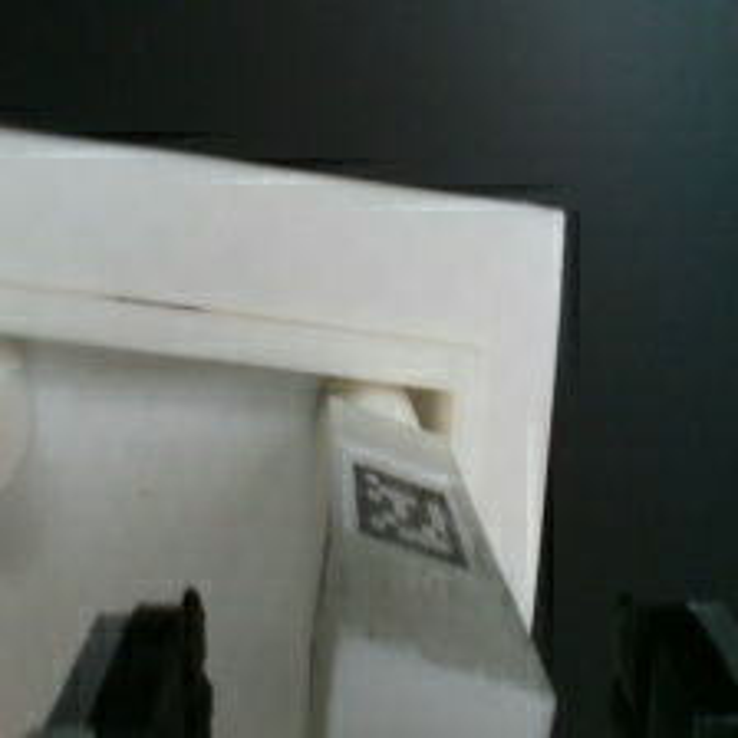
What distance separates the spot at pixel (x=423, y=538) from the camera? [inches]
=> In camera coordinates, the spot at pixel (x=423, y=538) has a depth of 4 inches.
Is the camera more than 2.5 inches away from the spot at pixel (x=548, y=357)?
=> yes
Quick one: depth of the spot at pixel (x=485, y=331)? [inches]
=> In camera coordinates, the spot at pixel (x=485, y=331) has a depth of 5 inches.
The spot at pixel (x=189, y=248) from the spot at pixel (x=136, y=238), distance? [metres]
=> Measured in 3D, the distance from the spot at pixel (x=189, y=248) to the spot at pixel (x=136, y=238) is 0.01 metres.
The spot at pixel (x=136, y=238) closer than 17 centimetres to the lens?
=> yes
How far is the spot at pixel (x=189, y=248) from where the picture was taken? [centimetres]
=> The estimated depth of the spot at pixel (x=189, y=248) from the camera is 12 centimetres.
